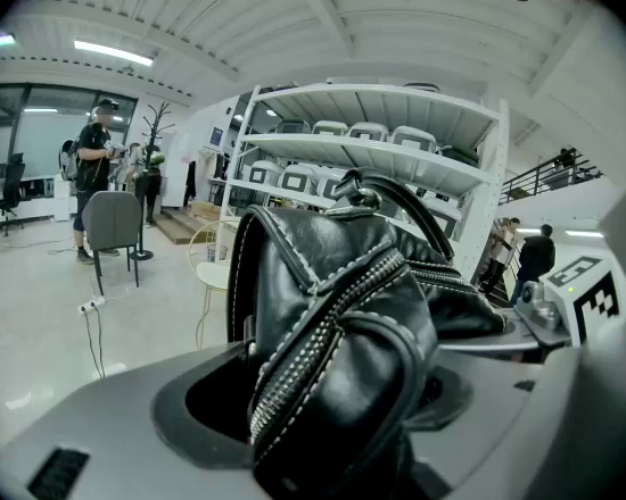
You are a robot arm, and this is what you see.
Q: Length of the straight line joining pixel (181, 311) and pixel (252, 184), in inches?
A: Approx. 48.2 inches.
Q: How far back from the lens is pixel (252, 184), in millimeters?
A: Approx. 1355 millimeters.
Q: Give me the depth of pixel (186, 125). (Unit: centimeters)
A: Approx. 287.7 centimeters.
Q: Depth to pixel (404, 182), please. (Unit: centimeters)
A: Approx. 139.6 centimeters.
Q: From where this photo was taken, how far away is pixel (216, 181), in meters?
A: Approx. 3.449 meters.
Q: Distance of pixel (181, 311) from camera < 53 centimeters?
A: No.
